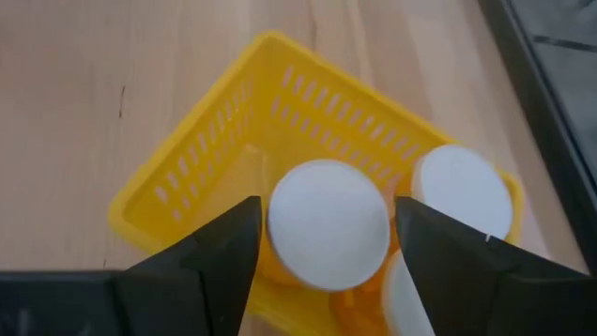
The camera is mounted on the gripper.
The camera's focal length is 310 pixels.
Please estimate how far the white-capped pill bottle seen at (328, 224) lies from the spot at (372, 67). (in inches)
7
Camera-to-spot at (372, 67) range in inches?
9
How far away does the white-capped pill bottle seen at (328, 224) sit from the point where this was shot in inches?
4
